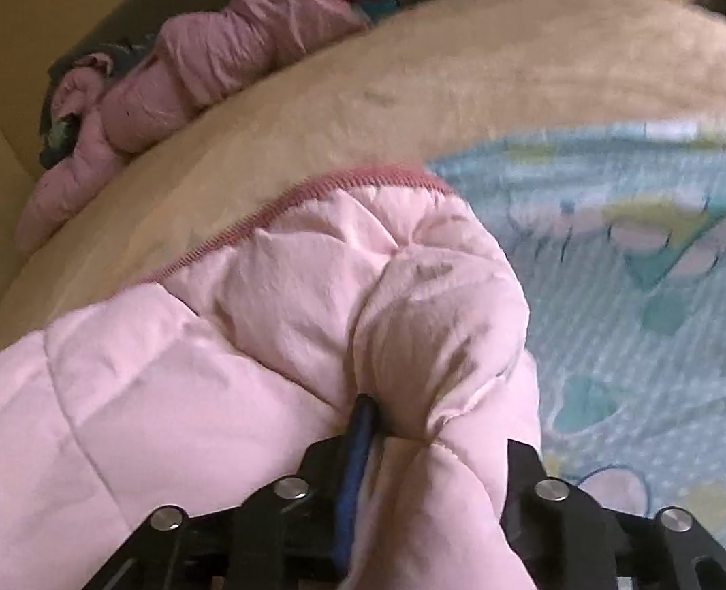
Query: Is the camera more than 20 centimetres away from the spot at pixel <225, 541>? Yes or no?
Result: No
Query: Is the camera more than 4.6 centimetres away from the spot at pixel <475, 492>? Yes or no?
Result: Yes
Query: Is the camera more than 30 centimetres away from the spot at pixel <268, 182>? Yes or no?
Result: Yes
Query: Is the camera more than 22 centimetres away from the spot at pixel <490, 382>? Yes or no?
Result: No
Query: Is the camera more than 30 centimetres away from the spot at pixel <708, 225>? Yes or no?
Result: No
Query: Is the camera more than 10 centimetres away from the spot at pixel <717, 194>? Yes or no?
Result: Yes
